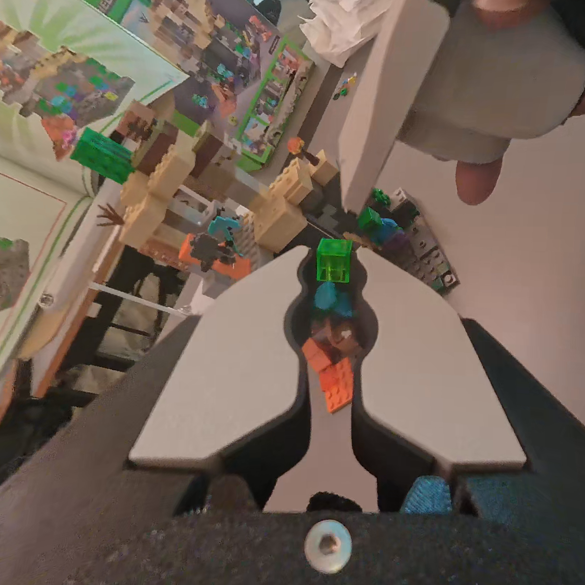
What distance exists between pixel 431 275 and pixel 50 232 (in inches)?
14.01

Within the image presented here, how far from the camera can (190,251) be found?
0.239m

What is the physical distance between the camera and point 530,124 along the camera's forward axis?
0.323ft

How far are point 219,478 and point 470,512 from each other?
0.128ft

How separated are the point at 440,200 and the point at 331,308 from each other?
0.117m

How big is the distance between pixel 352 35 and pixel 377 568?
1.800 ft

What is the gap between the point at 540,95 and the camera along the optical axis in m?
0.095

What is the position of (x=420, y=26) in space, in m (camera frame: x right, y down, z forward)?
(0.032, -0.065, 0.089)

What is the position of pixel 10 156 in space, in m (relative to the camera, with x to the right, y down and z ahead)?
(-0.258, -0.130, 0.392)

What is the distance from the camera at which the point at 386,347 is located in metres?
0.084

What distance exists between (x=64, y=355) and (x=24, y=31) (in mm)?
1414

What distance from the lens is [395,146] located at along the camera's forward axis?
0.348m

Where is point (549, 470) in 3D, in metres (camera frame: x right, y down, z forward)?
(0.042, 0.029, 0.059)

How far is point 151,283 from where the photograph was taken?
3.362 metres

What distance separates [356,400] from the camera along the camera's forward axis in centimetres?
7.3

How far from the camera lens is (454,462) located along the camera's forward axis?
0.201 feet

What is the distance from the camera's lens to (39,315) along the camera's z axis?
1.352ft
